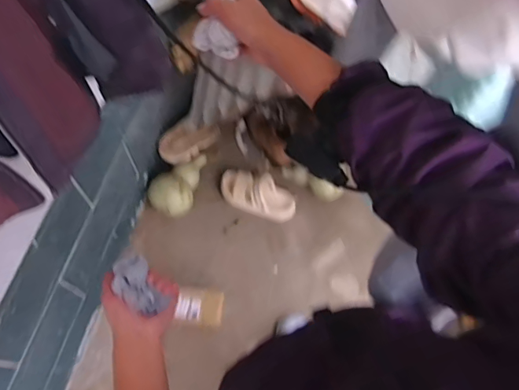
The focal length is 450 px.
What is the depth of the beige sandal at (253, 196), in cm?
152.8
